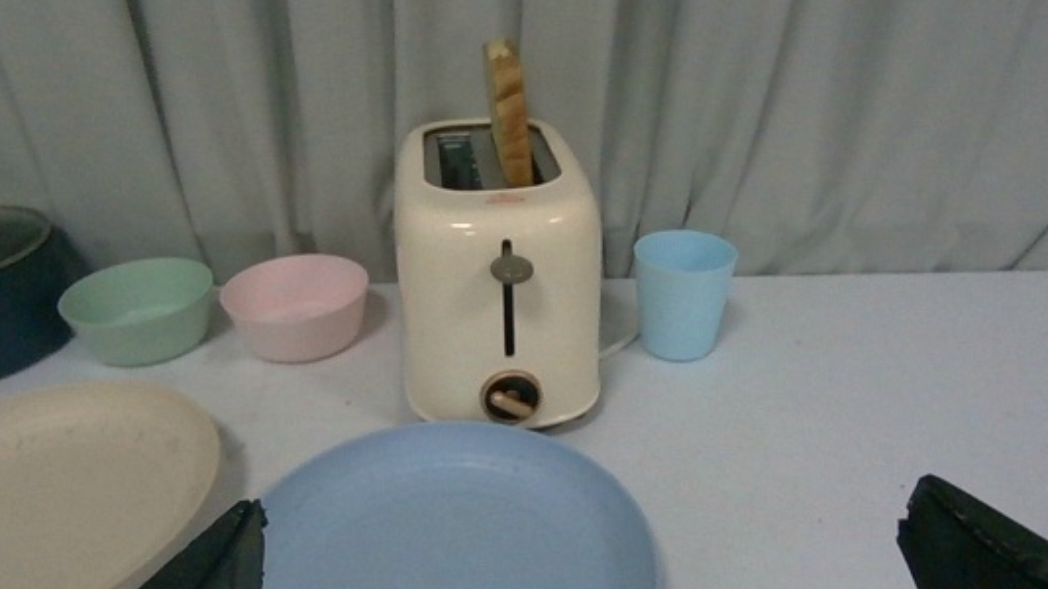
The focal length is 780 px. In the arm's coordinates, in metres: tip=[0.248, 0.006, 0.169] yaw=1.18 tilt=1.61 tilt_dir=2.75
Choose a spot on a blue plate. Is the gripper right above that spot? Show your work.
Blue plate: at (450, 586)
Where the gripper would land: below the image
Offset right in the image ≈ -0.036 m
Offset up in the image ≈ 0.226 m
Image right, in the arm's axes = (cos(yaw), sin(yaw)) = (cos(1.18), sin(1.18)) = (0.381, 0.925)
Image up, in the arm's axes = (-sin(yaw), cos(yaw)) = (-0.925, 0.381)
Move = offset right · image right + offset up · image up = -0.036 · (0.381, 0.925) + 0.226 · (-0.925, 0.381) = (-0.223, 0.053) m
Goal = tip + move = (0.248, 0.006) + (-0.223, 0.053) = (0.025, 0.059) m
Length of the move = √((-0.223)² + 0.053²) = 0.229 m
Lined up (within 0.02 m)? 0.229 ≥ 0.02, so no
